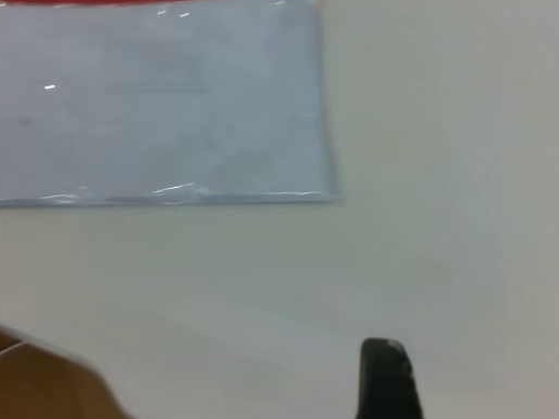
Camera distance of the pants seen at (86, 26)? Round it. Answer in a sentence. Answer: I'd need a view that shows the pants, and this one doesn't.
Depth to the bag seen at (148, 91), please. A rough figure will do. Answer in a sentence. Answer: It's roughly 595 millimetres from the lens.
